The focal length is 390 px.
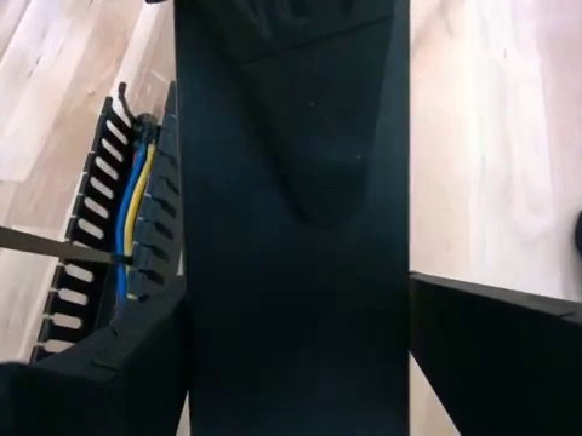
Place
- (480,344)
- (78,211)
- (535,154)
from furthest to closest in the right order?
(535,154) > (78,211) > (480,344)

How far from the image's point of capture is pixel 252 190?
8.2 centimetres

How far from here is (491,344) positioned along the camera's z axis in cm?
7.1

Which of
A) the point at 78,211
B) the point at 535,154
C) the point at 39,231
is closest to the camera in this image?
the point at 78,211

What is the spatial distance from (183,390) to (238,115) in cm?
5.8

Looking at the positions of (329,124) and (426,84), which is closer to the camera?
(329,124)

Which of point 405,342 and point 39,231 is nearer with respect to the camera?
point 405,342

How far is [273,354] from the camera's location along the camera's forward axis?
0.084 meters

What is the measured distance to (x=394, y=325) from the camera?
8.7cm

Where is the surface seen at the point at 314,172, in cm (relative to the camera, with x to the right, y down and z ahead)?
(0.5, -0.9, 8.0)

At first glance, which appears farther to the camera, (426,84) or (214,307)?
(426,84)

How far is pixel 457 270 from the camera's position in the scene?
0.225 m

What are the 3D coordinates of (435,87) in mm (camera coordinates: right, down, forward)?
(97, -88, 272)

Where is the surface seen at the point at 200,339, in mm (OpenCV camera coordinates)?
(-19, 26, 82)

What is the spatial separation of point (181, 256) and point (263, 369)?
18.1cm

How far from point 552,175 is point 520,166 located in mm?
17

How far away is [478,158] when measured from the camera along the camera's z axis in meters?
0.249

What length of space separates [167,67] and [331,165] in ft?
0.930

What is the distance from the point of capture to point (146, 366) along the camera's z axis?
6.1 cm

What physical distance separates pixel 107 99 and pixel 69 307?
5.35 inches

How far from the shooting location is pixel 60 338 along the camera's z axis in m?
0.208

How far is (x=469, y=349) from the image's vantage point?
0.076m

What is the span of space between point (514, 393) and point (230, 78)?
0.075 m
